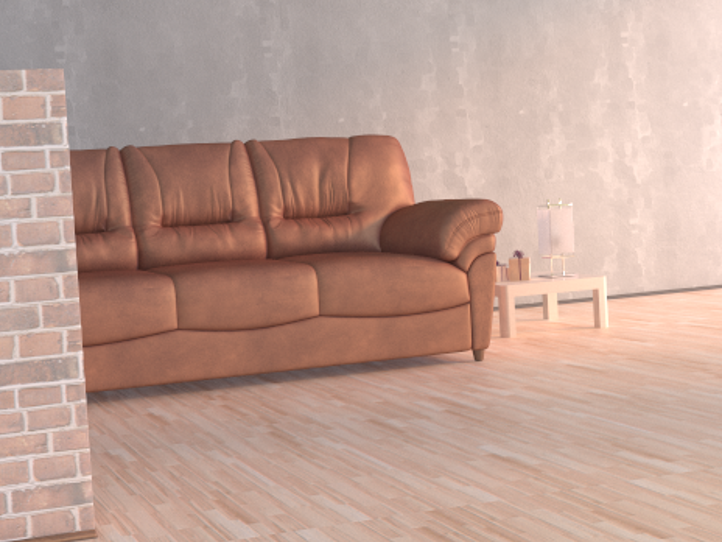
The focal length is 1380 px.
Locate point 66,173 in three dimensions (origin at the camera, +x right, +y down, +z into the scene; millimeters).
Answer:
(-658, -217, 3060)

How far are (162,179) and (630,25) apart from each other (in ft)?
10.6

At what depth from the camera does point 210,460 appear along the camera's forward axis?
3.92 metres

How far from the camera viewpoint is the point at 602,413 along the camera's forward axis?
430cm

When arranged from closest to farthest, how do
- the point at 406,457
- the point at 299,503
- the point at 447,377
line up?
the point at 299,503 < the point at 406,457 < the point at 447,377

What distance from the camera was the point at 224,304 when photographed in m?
5.16

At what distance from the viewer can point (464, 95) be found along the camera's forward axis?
742 centimetres

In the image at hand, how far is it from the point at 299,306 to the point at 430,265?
57cm

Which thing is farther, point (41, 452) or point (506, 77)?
point (506, 77)

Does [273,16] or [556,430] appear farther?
[273,16]

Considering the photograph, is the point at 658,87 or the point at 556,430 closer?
the point at 556,430

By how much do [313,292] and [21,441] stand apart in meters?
2.34

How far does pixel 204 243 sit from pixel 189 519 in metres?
2.60

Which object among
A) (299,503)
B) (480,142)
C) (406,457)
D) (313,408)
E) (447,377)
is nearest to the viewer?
(299,503)

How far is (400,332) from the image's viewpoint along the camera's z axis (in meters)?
5.45

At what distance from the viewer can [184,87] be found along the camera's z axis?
6.86m

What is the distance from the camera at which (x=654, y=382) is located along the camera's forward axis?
15.9ft

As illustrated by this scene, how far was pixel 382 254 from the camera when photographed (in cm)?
555

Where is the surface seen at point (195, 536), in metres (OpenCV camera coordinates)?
(-0.37, 0.59, 3.08)

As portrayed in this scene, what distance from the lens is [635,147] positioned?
25.6 feet

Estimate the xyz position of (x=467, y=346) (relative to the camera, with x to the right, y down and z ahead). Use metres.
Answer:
(0.43, 0.30, 5.55)

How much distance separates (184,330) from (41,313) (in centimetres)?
209

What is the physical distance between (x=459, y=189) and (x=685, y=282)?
1.52 metres
